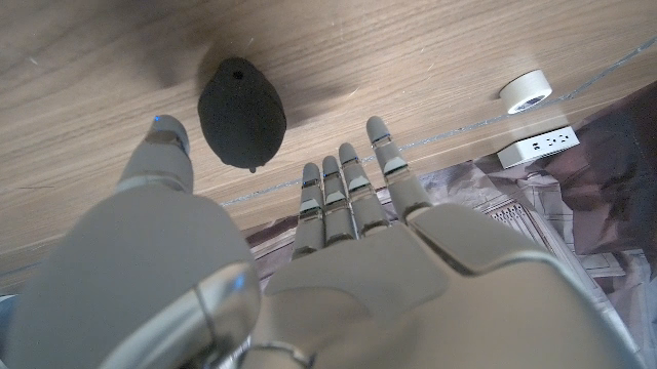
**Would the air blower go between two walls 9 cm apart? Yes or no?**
Yes

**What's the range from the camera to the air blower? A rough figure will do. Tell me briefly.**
13 cm.

